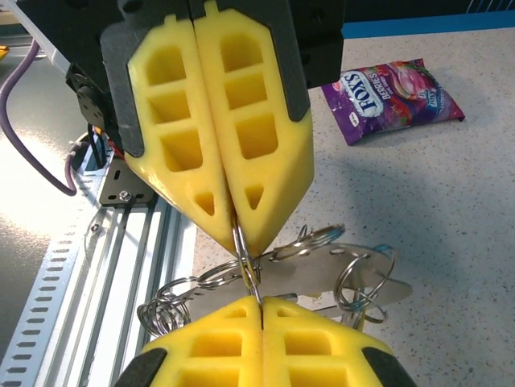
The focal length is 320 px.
What's the minimum gripper opening that fits around the purple candy packet in m? Leave out the unit.
0.151
Say the depth of the purple candy packet. (in m) Leave out the unit.
0.427
